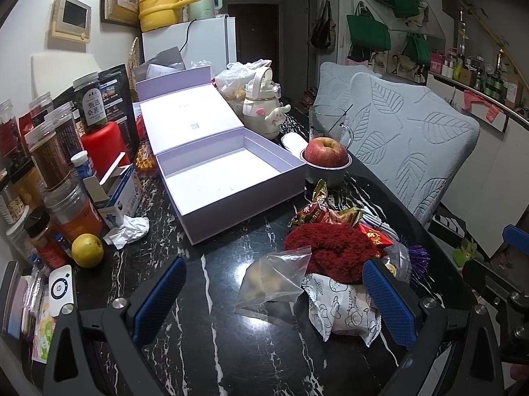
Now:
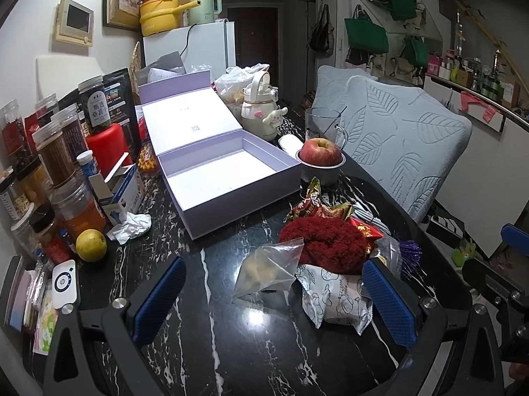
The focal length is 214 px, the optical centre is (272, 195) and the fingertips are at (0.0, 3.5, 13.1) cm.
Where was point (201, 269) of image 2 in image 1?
[202, 277]
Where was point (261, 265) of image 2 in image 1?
[266, 275]
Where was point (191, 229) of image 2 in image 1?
[190, 234]
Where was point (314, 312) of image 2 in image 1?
[322, 324]
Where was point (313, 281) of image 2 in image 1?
[321, 291]
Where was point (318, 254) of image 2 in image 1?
[326, 263]
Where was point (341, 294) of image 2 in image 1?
[350, 306]
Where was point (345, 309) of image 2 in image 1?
[355, 322]
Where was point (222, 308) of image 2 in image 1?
[224, 319]
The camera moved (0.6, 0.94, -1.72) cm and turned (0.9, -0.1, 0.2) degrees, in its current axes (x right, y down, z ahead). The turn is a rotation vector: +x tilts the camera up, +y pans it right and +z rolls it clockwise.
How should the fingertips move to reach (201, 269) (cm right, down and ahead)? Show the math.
Match in image 1: (202, 277)
Lens distortion: too large to triangulate
Depth by eye ~ 26.9 cm
Right of the camera ~ -9.6 cm
Down from the camera ~ 10.3 cm
From the fingertips = (right, down, depth) - fingertips = (-9.6, 10.3, 26.9) - (0.0, 3.5, 13.1) = (-9.6, 6.8, 13.8) cm
Is that point where the fingertips would close? no
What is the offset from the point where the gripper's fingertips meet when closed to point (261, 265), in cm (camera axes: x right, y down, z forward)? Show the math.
Match in image 1: (266, 275)
Lens distortion: too large to triangulate
Depth by eye ~ 22.1 cm
Right of the camera ~ -1.1 cm
Down from the camera ~ 7.6 cm
From the fingertips = (right, down, depth) - fingertips = (-1.1, 7.6, 22.1) - (0.0, 3.5, 13.1) = (-1.1, 4.1, 9.0) cm
Is that point where the fingertips would close? no
